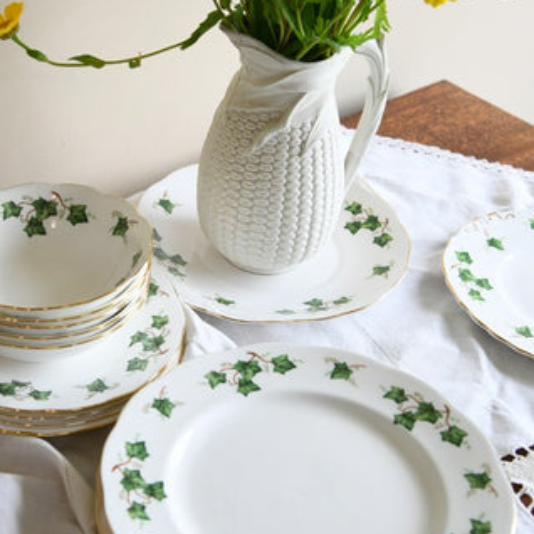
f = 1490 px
how long is the pitcher handle actually, not in the image
Tell me briefly.

My estimate is 12.6 cm.

Figure out the length of the white ceramic pitcher. Tell me briefly.

around 18.7 cm

How far is the pitcher handle at (370, 104) to the white ceramic pitcher at (282, 155)? Tell me briefly.

Roughly 10.5 cm.

In terms of distance to the camera, which is greater: the pitcher handle or the dinner plate with ivy pattern at (304, 504)? Tell me briefly.

That would be the pitcher handle.

Please determine how far apart the dinner plate with ivy pattern at (304, 504) and the white cereal bowl at (42, 249) are. Tell me briefly.

Close to 30.2 cm.

